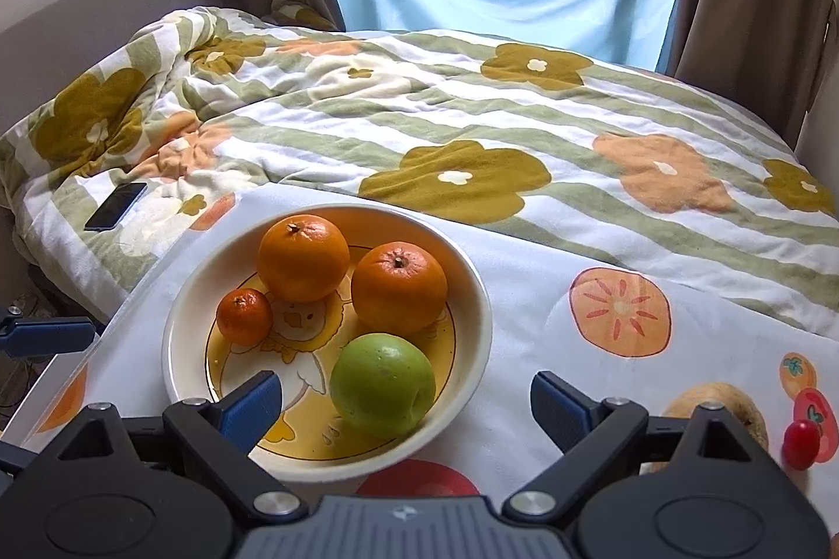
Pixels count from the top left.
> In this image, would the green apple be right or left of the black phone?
Right.
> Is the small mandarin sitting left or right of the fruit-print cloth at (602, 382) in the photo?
Left.
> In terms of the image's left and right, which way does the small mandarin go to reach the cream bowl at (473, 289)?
Right.
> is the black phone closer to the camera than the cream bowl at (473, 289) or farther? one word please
Farther.
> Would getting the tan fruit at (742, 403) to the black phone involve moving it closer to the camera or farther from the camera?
Farther.
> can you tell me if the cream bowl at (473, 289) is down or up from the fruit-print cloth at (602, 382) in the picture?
Up.
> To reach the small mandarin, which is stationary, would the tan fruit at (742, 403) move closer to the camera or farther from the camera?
Farther.
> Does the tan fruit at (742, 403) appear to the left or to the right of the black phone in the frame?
Right.
